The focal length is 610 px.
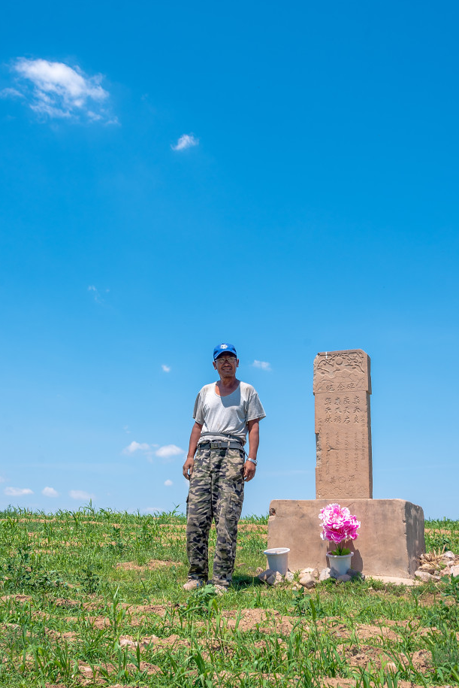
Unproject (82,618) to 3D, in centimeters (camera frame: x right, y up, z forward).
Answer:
(-91, -171, 373)

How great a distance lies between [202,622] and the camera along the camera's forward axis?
3.82 metres

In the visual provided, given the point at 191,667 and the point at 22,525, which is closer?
the point at 191,667

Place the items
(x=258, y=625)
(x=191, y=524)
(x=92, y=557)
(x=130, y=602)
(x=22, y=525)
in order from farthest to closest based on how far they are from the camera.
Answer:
(x=22, y=525) > (x=92, y=557) > (x=191, y=524) > (x=130, y=602) > (x=258, y=625)

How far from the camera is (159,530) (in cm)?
872

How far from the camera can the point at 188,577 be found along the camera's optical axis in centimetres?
583

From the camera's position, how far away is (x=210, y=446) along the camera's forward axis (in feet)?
18.2

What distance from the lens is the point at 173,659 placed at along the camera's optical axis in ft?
9.50

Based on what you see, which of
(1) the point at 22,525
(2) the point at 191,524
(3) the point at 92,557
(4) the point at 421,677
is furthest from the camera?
(1) the point at 22,525

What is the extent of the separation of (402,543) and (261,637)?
3485mm

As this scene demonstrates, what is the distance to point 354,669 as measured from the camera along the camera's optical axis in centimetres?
292

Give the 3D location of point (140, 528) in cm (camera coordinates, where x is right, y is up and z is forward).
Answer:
(-123, -257, 835)

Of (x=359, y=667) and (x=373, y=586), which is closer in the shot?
(x=359, y=667)

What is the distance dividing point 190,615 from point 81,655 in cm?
97

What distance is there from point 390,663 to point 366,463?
4112mm

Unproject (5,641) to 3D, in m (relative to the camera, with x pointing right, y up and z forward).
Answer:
(-1.23, -1.63, 3.29)

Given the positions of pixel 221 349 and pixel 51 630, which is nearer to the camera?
pixel 51 630

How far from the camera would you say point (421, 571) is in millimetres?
6396

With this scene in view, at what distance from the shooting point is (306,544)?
6771 mm

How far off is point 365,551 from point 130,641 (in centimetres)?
383

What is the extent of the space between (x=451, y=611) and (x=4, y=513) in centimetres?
895

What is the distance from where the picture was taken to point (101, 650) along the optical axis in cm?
309

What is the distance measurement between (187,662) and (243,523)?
280 inches
